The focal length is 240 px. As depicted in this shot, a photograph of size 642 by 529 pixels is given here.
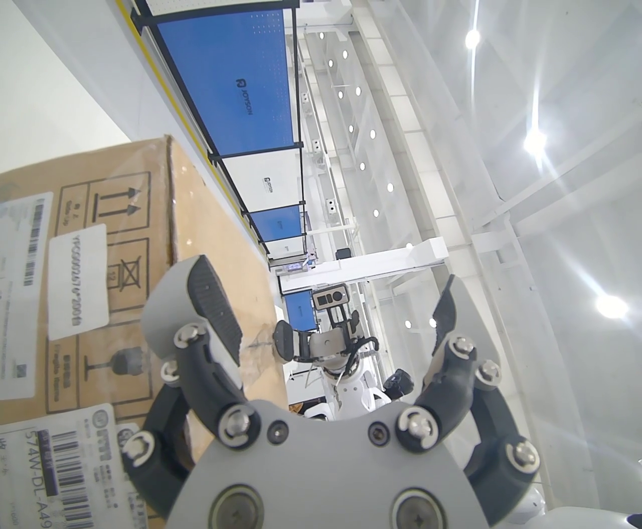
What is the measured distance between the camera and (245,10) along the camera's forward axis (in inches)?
61.05

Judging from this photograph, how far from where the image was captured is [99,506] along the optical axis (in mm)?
79

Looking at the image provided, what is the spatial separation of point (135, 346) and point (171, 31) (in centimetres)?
250.0

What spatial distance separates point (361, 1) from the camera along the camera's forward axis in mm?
6038

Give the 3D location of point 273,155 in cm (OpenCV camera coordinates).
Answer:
(-65.8, -132.4, 287.8)

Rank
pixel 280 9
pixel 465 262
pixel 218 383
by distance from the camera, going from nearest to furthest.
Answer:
pixel 218 383
pixel 280 9
pixel 465 262

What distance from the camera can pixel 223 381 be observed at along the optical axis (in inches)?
2.75

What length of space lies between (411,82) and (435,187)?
8.746 feet

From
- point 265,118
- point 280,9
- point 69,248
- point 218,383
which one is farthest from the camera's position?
point 265,118

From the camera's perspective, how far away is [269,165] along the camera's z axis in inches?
118.73

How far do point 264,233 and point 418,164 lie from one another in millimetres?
3732

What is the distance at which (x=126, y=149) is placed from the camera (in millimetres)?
123

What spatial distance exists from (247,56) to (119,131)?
7.076 ft

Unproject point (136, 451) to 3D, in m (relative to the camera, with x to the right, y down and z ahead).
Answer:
(-0.053, 0.051, 0.061)

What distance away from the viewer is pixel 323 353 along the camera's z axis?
36.8 centimetres

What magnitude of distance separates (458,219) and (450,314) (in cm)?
581.3

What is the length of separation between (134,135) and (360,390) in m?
1.90

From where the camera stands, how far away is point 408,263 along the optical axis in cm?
562.0

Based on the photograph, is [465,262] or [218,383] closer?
[218,383]

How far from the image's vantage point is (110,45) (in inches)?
47.37

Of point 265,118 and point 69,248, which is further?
point 265,118

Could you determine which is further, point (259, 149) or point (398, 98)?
point (398, 98)

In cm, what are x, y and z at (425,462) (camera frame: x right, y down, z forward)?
(2.2, 4.4, 5.1)
